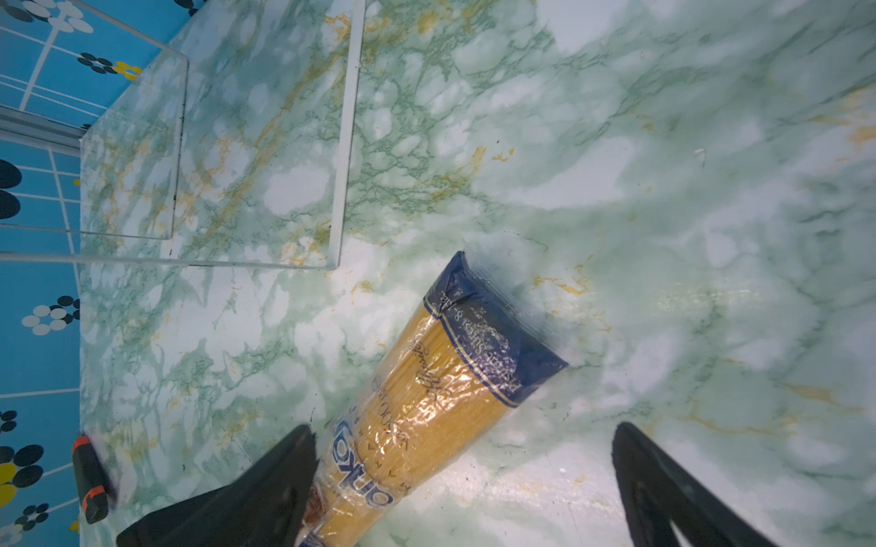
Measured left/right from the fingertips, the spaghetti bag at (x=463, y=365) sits 0.1 inches to the right.
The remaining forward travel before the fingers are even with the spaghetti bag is 1.8 inches.
